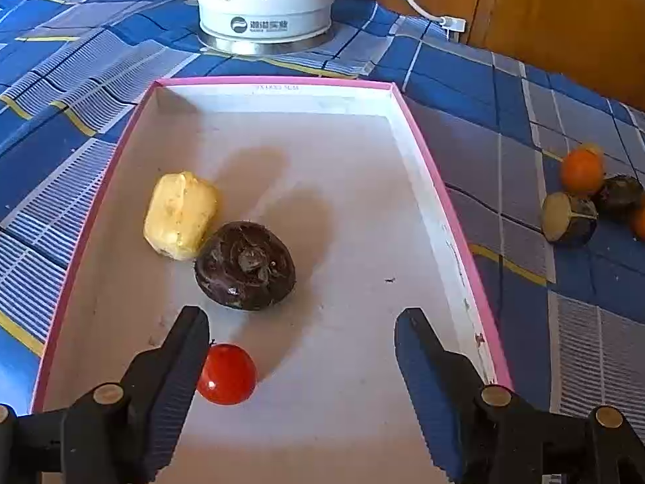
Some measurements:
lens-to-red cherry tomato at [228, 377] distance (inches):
6
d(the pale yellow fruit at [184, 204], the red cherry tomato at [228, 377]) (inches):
4
